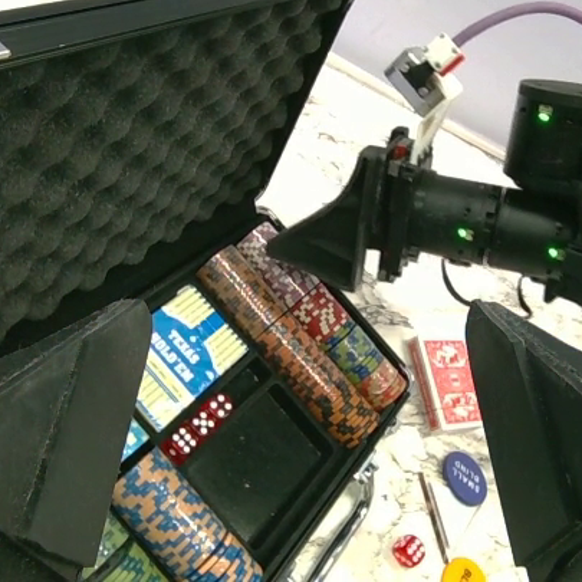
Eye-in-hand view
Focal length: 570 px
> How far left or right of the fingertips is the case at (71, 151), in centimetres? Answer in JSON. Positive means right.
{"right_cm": -11.6}
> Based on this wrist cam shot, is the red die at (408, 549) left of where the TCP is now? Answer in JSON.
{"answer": false}
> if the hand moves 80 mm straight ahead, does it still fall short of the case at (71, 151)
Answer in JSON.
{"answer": true}
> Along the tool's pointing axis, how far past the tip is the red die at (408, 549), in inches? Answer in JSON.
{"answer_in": 0.5}
